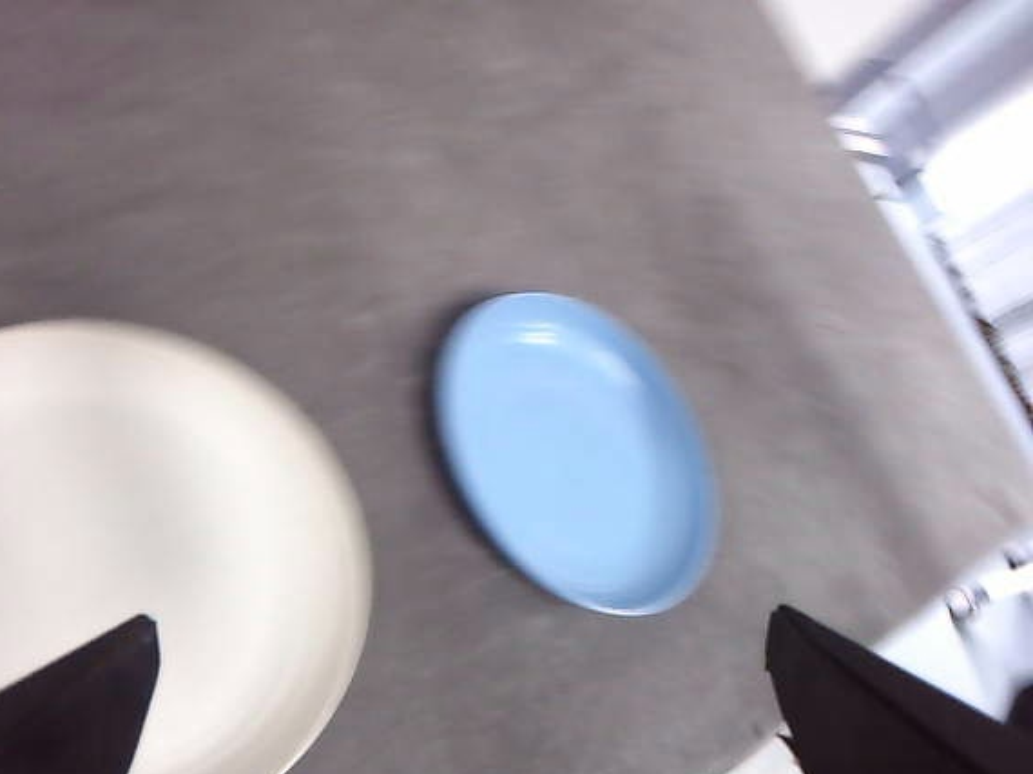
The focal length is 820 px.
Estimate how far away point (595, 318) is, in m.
0.532
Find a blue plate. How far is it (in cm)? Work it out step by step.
Position in the image: (575, 450)
Opposite edges: (482, 301), (667, 608)
Size in pixels = sqrt((667 - 482)^2 + (608 - 301)^2) = 358 px
Physical size: about 20.3 cm
Depth = focal length * physical size / size in pixels = 820 * 20.3 / 358 = 46.5 cm
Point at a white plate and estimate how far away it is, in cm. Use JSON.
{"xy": [89, 562], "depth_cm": 32.5}
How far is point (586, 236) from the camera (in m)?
0.600
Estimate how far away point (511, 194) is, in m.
0.570
